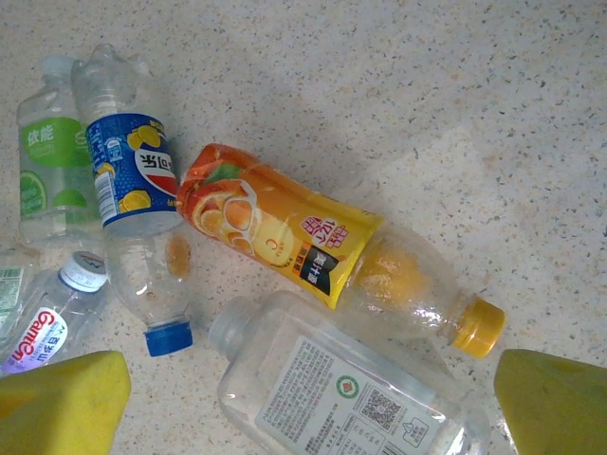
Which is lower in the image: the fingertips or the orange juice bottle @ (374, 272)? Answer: In the image, the fingertips appear lower than the orange juice bottle @ (374, 272).
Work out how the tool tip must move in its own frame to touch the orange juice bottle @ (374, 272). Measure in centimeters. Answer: Move the gripper 3.4 cm right, 3.3 cm down and 9.6 cm forward.
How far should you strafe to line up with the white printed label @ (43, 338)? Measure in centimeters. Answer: That's 19.9 cm left.
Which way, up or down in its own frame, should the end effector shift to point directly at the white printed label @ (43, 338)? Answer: To aim directly at the white printed label @ (43, 338), the end effector must shift, in its own frame, down.
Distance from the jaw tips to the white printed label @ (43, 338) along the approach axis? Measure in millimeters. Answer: 142 mm ahead.
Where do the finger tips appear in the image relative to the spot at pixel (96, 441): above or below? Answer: The finger tips appear above the spot at pixel (96, 441) in the image.
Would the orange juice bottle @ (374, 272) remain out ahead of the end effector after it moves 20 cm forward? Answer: No.
